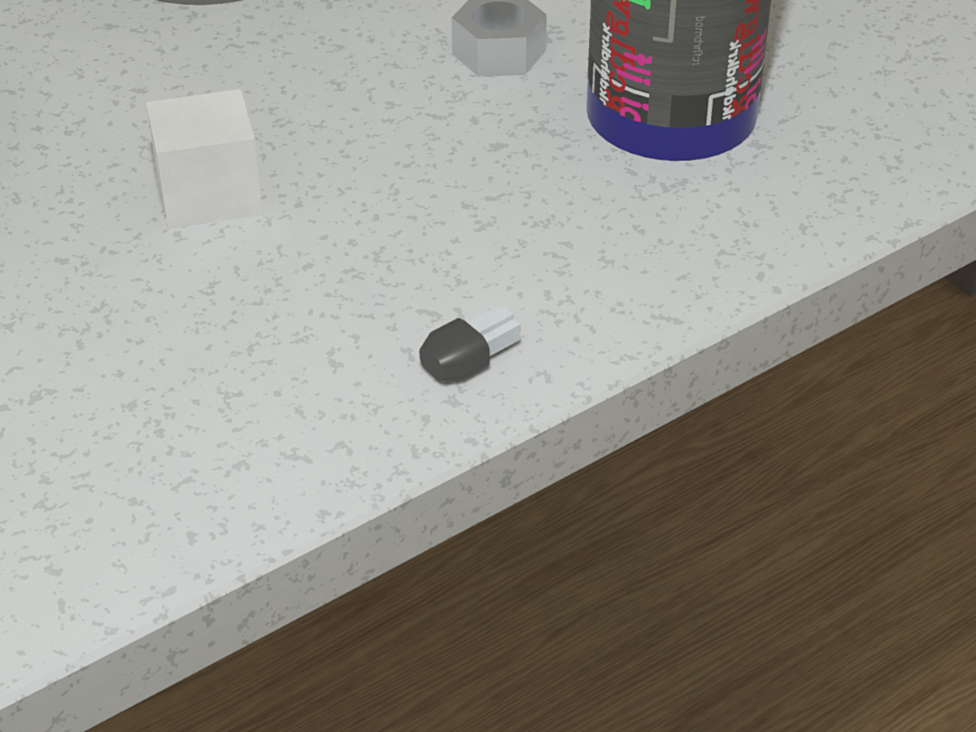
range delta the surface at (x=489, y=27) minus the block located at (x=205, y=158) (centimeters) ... 10.1
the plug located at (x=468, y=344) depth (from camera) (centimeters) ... 58.4
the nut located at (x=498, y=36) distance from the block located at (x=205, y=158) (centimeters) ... 13.8
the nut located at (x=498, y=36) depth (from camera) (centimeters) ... 70.8
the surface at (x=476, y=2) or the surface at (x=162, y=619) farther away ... surface at (x=476, y=2)
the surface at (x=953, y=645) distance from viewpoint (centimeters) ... 161.9
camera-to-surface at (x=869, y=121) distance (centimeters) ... 69.6
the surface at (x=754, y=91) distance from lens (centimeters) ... 67.5
